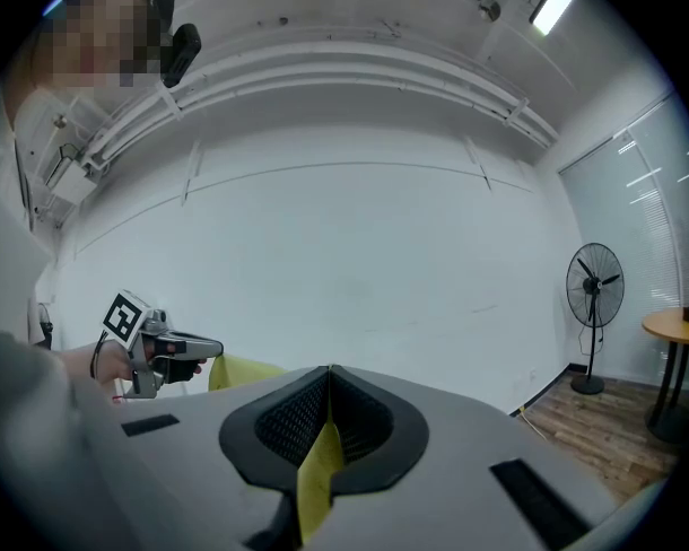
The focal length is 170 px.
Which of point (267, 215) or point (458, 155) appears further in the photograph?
point (458, 155)

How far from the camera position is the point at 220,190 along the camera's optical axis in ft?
3.026

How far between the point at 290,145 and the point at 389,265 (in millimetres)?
1100

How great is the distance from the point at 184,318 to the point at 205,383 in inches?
16.23

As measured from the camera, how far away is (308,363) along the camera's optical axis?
2.700 feet

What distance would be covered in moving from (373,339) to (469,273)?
75.2 cm

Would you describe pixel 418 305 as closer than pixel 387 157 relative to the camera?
Yes

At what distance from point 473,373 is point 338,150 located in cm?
175.2

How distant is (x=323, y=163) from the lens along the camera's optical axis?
1.006 m

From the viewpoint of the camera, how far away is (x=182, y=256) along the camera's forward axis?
844mm

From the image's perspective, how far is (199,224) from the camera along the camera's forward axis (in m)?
0.881

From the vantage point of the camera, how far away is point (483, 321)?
93.6 centimetres

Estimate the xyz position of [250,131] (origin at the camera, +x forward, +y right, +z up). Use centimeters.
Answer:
(104.1, -75.6, 118.7)

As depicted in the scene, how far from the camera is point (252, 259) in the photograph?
882mm

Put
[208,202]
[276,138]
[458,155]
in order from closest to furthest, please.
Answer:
1. [208,202]
2. [276,138]
3. [458,155]

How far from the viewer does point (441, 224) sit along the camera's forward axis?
3.323ft

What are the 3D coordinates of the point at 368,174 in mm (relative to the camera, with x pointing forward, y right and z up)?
(1018, 162, 658)

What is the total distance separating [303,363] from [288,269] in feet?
1.663

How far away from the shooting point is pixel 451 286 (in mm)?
955

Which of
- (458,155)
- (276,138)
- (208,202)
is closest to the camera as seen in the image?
(208,202)

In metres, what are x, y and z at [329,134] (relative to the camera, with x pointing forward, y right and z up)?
(1.075, -0.105, 1.060)

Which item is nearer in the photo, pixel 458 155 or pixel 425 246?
pixel 425 246

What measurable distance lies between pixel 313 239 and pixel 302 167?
519 millimetres
